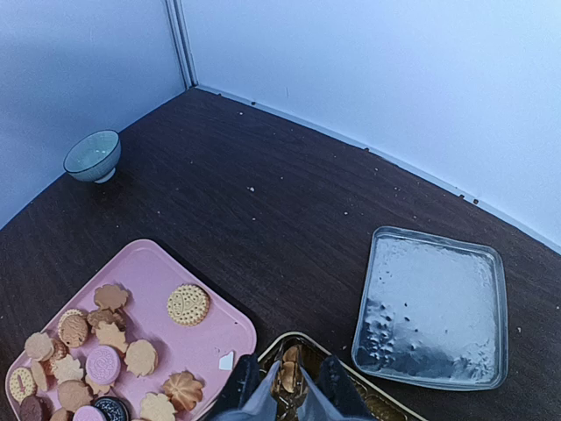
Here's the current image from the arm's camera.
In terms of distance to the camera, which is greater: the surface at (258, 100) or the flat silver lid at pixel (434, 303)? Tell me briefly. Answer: Farther: the surface at (258, 100)
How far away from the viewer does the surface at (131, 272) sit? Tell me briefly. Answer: 34 centimetres.
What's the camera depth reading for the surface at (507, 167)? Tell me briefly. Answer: Roughly 35 centimetres.
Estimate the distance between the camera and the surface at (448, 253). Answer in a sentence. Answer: It's 34 centimetres away.
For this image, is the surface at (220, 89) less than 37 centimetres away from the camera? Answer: No.
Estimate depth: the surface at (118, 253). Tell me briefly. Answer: Around 35 centimetres.
